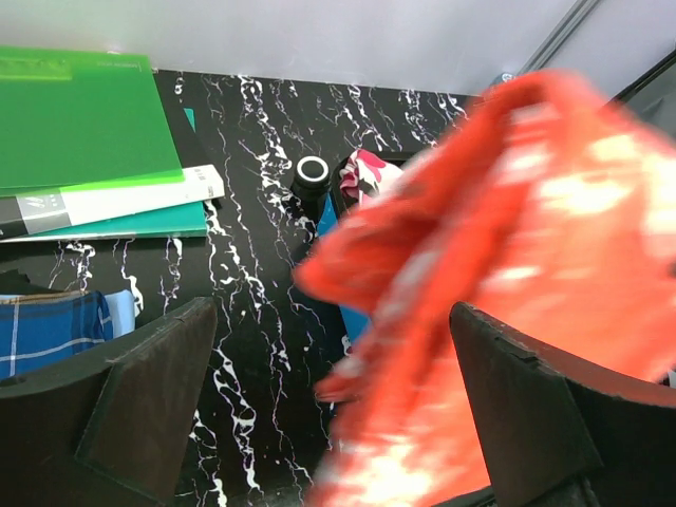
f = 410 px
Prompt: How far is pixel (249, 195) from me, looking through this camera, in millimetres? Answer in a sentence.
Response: From the lens, pixel (249, 195) is about 605 mm away.

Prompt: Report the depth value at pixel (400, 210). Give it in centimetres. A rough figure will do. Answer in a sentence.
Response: Pixel (400, 210) sits 17 cm from the camera.

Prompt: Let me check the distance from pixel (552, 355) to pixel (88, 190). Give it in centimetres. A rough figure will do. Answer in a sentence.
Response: The actual distance between pixel (552, 355) and pixel (88, 190) is close to 53 cm.

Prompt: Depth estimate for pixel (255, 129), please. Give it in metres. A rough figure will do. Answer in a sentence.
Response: The distance between the lens and pixel (255, 129) is 0.67 m.

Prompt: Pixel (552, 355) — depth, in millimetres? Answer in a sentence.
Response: From the viewpoint of this photo, pixel (552, 355) is 94 mm away.

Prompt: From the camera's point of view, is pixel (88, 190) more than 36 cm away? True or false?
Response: True.

